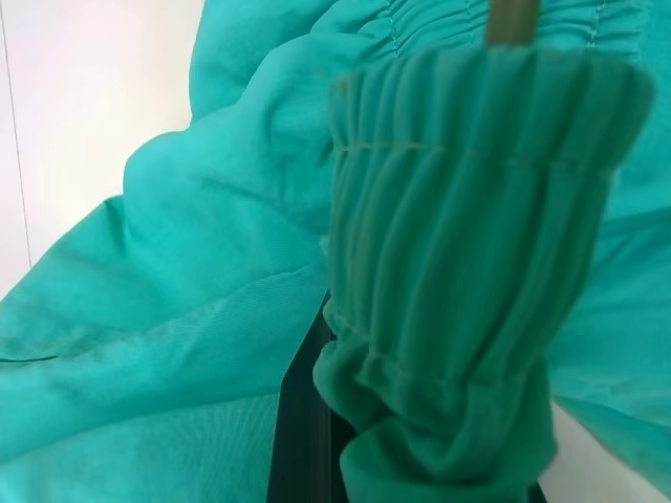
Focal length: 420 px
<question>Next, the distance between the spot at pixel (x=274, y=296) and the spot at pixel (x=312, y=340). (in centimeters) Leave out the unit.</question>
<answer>3.0</answer>
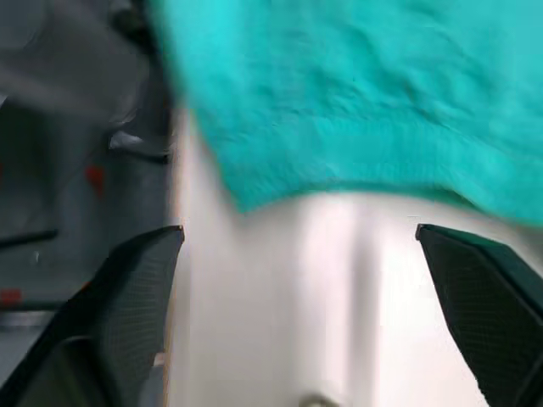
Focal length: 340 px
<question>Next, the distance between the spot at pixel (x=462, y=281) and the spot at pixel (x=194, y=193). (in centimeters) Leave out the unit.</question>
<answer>9.4</answer>
